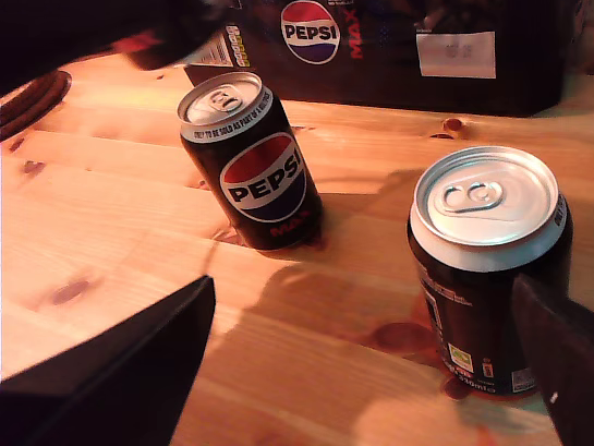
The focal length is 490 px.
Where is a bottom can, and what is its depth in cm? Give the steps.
Position in the image: (491, 217)
Opposite edges: (424, 290), (570, 249)
Apparent size = sqrt((570 - 424)^2 + (290 - 249)^2) = 152 px
Actual size ≈ 5.9 cm
Distance from the camera = focal length * actual size / apparent size = 490 * 5.9 / 152 = 19.0 cm
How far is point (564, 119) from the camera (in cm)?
37.8
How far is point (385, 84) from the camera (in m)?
0.426
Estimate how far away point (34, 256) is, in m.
0.413
